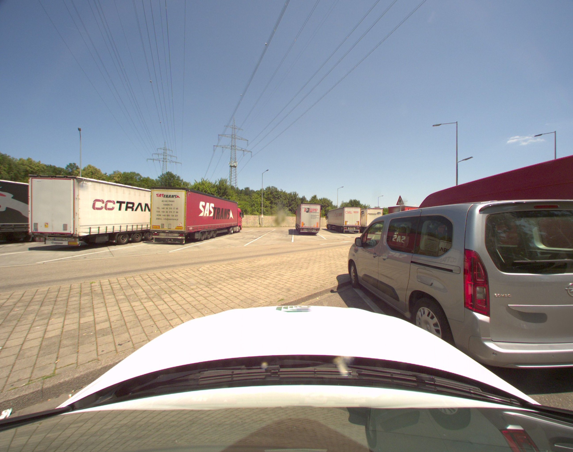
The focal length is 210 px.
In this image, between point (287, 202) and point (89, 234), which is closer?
point (89, 234)

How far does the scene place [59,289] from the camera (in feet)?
14.9

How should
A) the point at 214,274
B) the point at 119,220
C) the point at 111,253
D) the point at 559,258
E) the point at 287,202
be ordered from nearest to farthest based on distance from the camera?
the point at 559,258
the point at 214,274
the point at 111,253
the point at 119,220
the point at 287,202

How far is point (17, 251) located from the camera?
11.5 meters

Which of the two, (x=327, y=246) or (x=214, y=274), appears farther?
(x=327, y=246)

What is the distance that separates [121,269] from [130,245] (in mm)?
9115

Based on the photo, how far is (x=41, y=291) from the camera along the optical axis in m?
4.41

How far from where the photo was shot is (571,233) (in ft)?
7.00

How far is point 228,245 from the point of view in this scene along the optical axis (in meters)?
15.8

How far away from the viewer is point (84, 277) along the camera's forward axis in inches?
236

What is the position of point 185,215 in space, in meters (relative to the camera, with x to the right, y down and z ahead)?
(-7.32, -0.64, 14.93)

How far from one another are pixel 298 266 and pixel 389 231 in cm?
410

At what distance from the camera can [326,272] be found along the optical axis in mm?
6378

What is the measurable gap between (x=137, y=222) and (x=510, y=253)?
19237mm

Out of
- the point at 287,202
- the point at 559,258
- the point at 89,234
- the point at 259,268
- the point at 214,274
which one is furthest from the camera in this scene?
the point at 287,202

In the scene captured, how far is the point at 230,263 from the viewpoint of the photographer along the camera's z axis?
7.47 m

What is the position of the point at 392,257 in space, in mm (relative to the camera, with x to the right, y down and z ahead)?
(1559, 487, 3261)

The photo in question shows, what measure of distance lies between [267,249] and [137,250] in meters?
7.63

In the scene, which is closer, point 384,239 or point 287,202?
point 384,239

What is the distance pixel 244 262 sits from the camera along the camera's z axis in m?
7.71

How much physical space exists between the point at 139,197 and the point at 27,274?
34.0ft

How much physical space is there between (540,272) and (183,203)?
1614 cm

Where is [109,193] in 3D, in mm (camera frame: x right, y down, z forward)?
(-11294, -1918, 13409)
